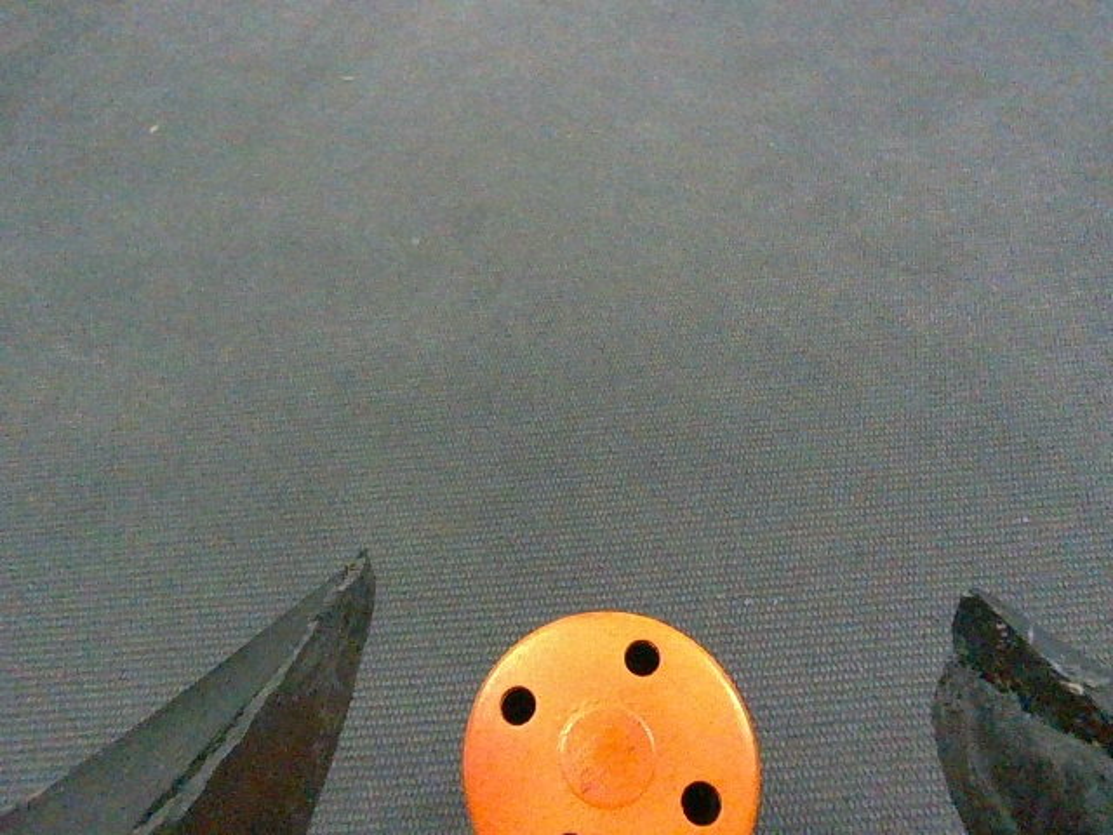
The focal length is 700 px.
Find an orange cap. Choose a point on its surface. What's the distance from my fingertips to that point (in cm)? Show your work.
Where the fingertips would meet: at (630, 592), depth ≈ 10.1 cm
Orange cap: at (609, 733), depth ≈ 10.8 cm
Forward = object depth − fingertip depth = 10.8 − 10.1 = 0.7 cm
Right of the fingertips ≈ -0.3 cm
Down from the fingertips ≈ 2.4 cm
Straight-line distance = √(forward² + right² + down²) = √(0.7² + (-0.3)² + 2.4²) = 2.5 cm
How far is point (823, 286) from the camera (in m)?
0.270
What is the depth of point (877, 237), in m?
0.285
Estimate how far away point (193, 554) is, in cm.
22.1
